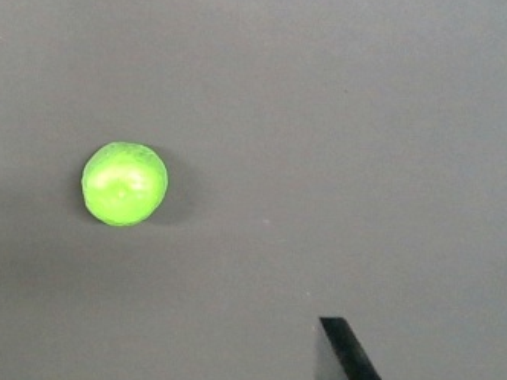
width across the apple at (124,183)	8 cm.
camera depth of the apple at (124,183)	49 cm.
